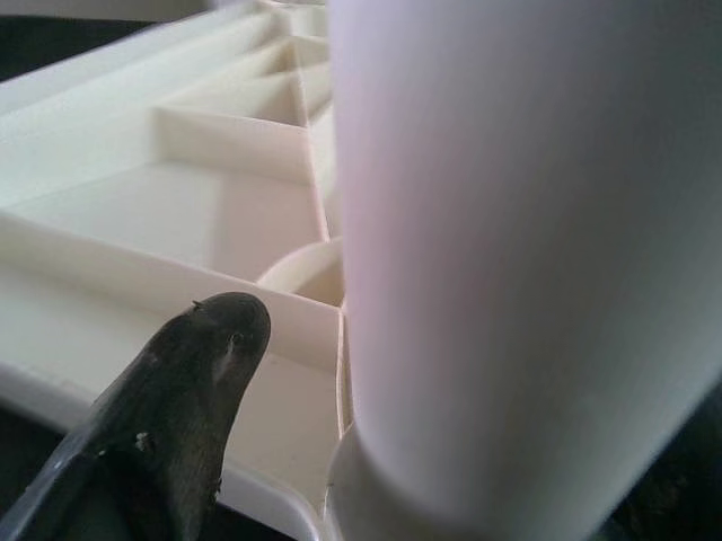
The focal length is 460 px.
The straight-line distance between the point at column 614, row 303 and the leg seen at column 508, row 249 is 1.8 cm.
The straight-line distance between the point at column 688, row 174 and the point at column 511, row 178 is 2.3 cm.
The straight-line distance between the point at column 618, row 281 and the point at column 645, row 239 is 0.8 cm.
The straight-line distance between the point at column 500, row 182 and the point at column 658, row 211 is 2.3 cm.
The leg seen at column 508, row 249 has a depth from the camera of 7.8 cm.
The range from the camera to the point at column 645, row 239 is 6.9 cm.
